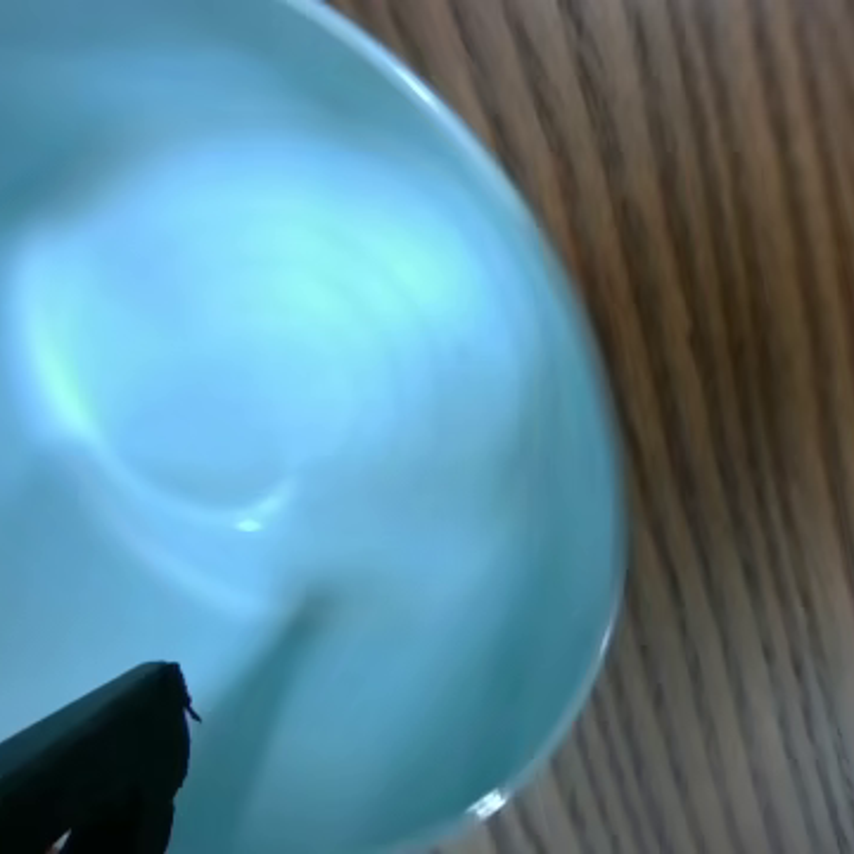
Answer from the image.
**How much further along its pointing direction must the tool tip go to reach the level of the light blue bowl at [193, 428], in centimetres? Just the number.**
5.4

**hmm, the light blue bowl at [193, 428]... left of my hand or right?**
left

